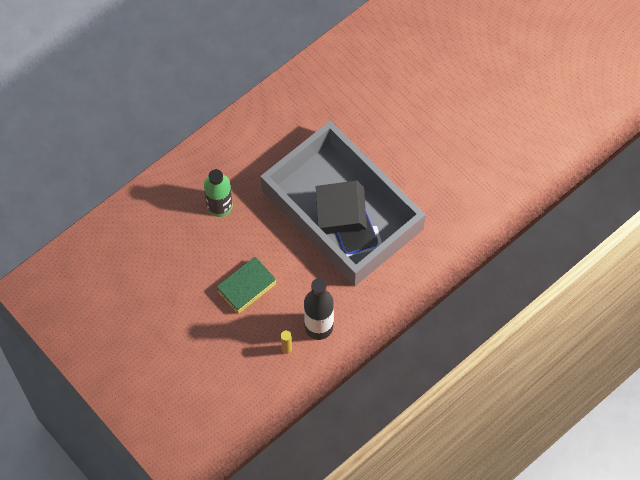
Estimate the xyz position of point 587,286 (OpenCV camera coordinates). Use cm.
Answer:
(48.8, 8.5, 306.0)

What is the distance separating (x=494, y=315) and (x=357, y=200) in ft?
3.461

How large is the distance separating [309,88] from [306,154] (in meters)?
0.187

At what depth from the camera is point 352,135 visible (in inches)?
145.37

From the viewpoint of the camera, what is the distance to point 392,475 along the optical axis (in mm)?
3086

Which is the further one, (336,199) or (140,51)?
(140,51)

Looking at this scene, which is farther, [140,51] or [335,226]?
[140,51]

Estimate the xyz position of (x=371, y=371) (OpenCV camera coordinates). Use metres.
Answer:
(0.135, 0.345, 4.404)

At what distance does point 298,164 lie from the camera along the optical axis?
11.944 feet

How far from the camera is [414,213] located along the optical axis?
3.543 metres

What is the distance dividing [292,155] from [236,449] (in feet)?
2.107

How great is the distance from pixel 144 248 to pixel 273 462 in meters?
0.943

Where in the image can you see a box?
[341,207]

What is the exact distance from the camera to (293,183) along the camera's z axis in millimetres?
3643

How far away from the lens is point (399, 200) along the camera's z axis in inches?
140.33

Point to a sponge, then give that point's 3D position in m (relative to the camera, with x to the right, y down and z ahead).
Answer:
(246,285), at (-0.154, 0.095, 3.520)

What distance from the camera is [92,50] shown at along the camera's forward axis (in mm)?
4788

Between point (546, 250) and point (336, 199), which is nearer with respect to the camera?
point (336, 199)

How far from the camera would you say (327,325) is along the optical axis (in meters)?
3.440
